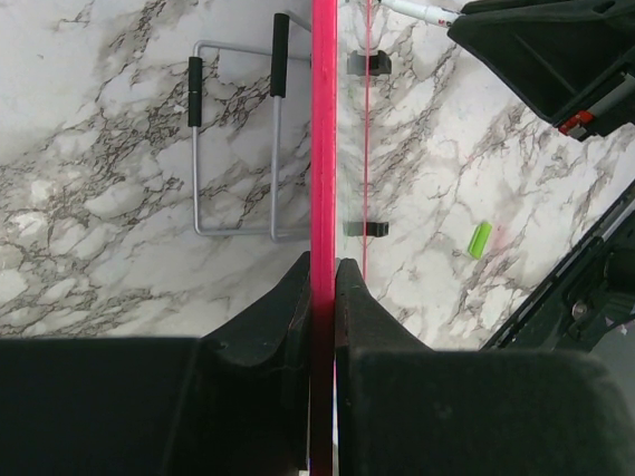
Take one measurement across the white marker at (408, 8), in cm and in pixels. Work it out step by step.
Actual span ≈ 4.9 cm
Edge pixels: (380, 2), (455, 20)
Span in the image = sqrt((455 - 380)^2 + (20 - 2)^2) = 77 px
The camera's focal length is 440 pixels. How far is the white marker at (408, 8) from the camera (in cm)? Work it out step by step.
Distance = focal length * actual span / span in the image = 440 * 4.9 / 77 = 28.0 cm
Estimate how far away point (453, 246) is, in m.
0.484
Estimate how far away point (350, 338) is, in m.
0.078
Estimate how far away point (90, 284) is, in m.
0.322
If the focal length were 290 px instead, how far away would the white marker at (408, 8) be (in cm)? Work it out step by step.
Distance = focal length * actual span / span in the image = 290 * 4.9 / 77 = 18.5 cm
